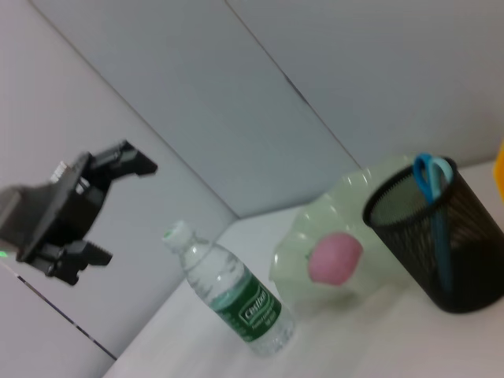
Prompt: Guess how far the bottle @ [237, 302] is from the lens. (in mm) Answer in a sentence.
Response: The bottle @ [237, 302] is at a depth of 502 mm.

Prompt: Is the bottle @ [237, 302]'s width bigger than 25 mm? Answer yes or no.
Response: yes

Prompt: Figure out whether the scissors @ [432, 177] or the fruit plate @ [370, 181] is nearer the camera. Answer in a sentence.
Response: In the depth comparison of the fruit plate @ [370, 181] and the scissors @ [432, 177], the closer one is the scissors.

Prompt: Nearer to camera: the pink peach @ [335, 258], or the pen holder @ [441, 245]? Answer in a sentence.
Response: Comparing the pink peach @ [335, 258] and the pen holder @ [441, 245], the smaller distance from the camera belongs to the pen holder.

